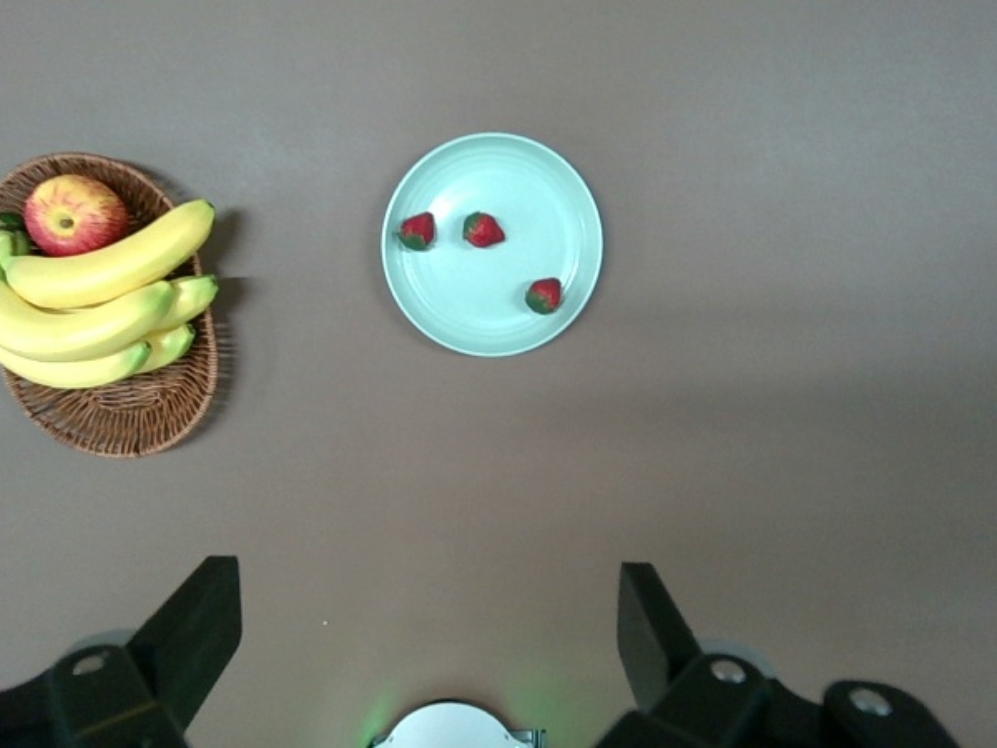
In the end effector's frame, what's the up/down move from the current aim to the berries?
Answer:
Up by 137mm
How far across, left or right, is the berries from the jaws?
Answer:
Left by 37mm
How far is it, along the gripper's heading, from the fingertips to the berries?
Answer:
Approximately 419mm
